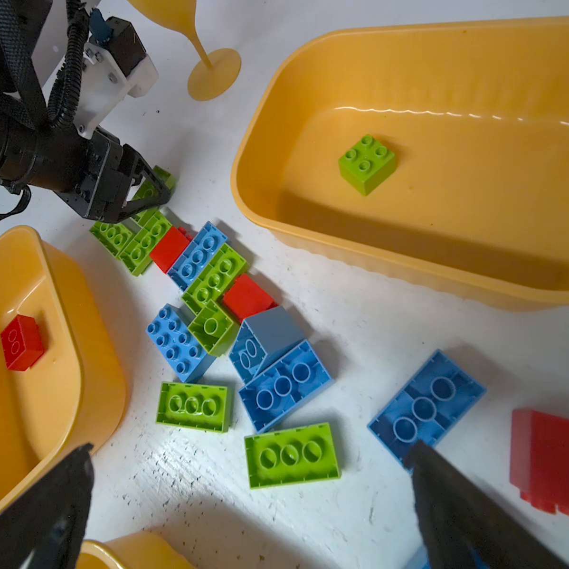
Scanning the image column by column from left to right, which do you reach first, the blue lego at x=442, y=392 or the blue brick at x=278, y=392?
the blue brick
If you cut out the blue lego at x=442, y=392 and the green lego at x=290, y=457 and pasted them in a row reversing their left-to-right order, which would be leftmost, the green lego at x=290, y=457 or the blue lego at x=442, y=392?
the blue lego
